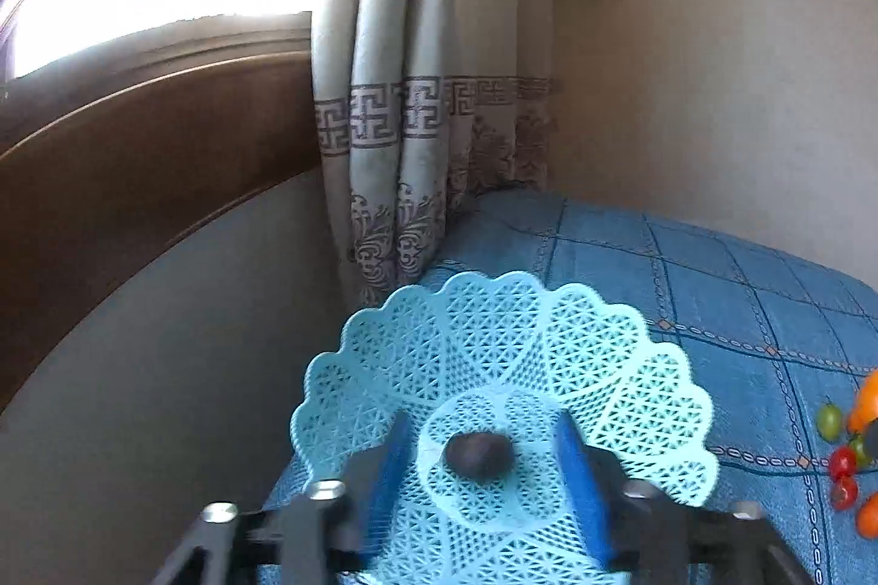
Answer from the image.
How wide do my fingers need to spread to hold the dark purple fruit located at <483, 458>, in m? 0.035 meters
Which sits further from the lens, the pale blue lattice basket located at <500, 353> or the dark purple fruit located at <483, 458>? the pale blue lattice basket
Measure the straight-line distance from the dark purple fruit located at <483, 458> to the pale blue lattice basket located at <500, 353>. Give it in m. 0.097 meters
